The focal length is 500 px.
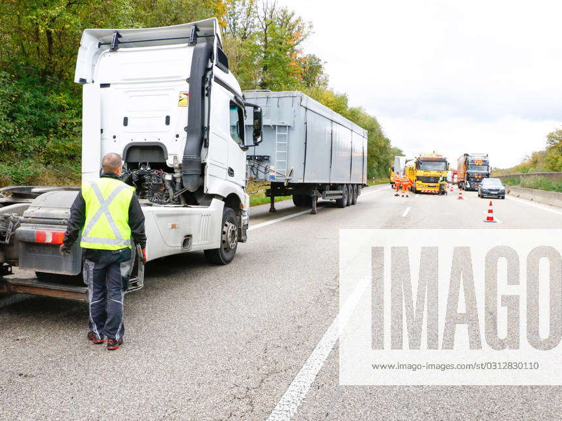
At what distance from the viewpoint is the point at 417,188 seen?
34014mm

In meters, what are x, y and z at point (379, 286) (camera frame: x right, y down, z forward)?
(1.24, 0.96, 6.34)

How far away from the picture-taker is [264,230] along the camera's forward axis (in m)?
12.1

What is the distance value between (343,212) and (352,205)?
412 cm

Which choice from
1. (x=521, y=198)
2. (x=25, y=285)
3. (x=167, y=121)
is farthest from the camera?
(x=521, y=198)

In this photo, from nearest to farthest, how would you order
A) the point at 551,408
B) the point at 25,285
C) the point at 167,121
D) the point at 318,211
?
the point at 551,408, the point at 25,285, the point at 167,121, the point at 318,211

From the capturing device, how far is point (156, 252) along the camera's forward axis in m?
5.61

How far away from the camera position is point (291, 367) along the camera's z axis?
12.5 ft

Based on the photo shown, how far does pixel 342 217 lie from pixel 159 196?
970 cm

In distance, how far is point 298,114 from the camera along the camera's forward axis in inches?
569

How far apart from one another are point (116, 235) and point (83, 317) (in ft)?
4.21

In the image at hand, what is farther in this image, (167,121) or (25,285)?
(167,121)

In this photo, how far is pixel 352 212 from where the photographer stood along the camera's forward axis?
59.0ft

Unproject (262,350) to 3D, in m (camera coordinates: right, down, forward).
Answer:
(-0.16, 1.17, 4.18)

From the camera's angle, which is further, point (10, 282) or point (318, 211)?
point (318, 211)

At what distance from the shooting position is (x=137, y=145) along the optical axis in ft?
23.2

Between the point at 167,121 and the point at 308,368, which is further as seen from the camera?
the point at 167,121

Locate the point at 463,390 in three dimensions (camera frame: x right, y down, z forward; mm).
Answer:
(1275, 1257, 3500)

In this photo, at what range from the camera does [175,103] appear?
22.7 ft

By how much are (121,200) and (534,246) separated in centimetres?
882

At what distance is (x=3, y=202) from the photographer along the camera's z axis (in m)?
5.35

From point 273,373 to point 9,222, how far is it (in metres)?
2.87

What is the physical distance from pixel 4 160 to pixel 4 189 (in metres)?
10.2
